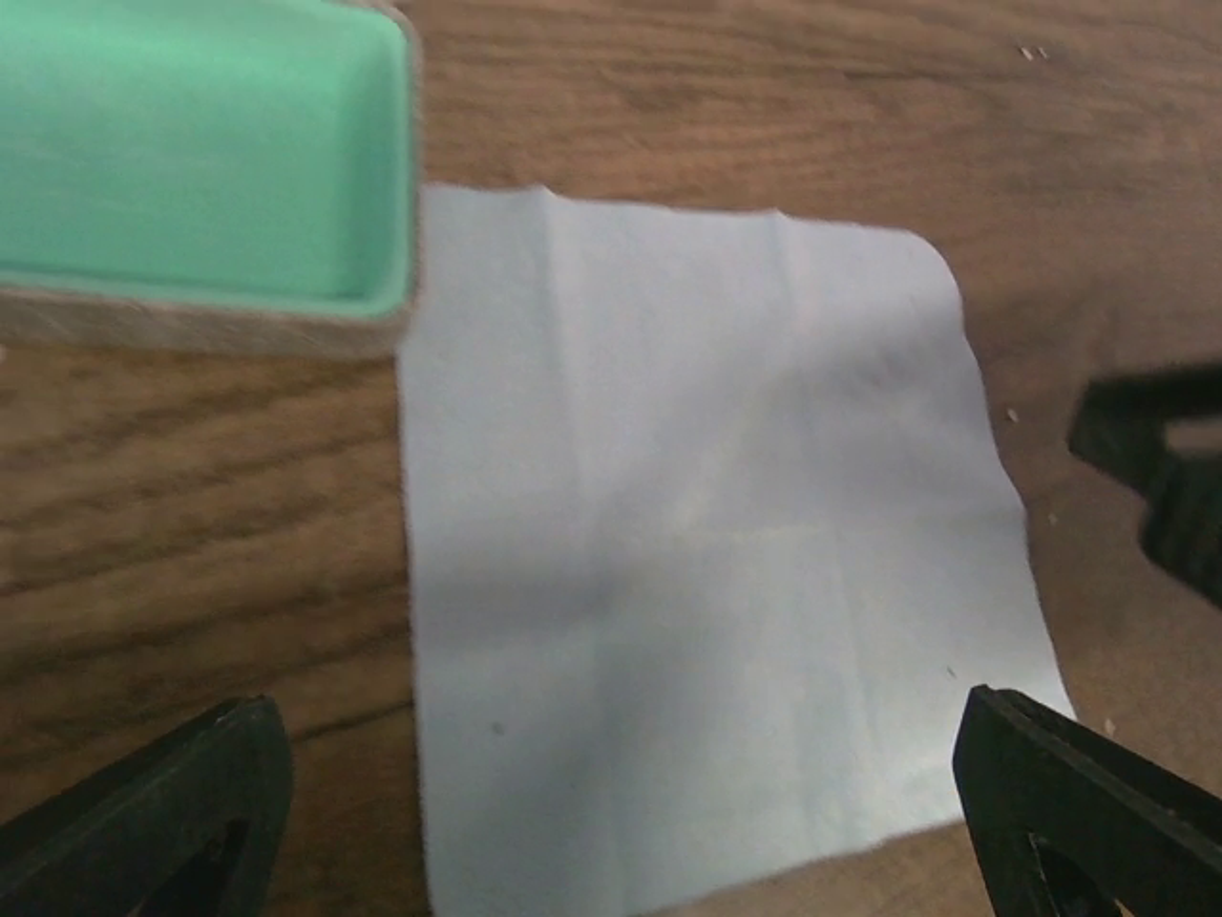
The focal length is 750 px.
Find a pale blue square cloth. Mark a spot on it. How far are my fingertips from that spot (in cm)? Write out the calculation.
Where the fingertips would meet: at (623, 737), depth ≈ 9.5 cm
Pale blue square cloth: at (709, 574), depth ≈ 14.5 cm
Forward = object depth - fingertip depth = 14.5 - 9.5 = 5.0 cm
Right of the fingertips ≈ 1.7 cm
Down from the fingertips ≈ -1.4 cm
Total distance = sqrt(forward^2 + right^2 + down^2) = sqrt(5.0^2 + 1.7^2 + (-1.4)^2) = 5.5 cm
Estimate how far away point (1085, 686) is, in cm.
17.1
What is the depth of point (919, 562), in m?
0.164
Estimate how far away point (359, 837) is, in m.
0.111
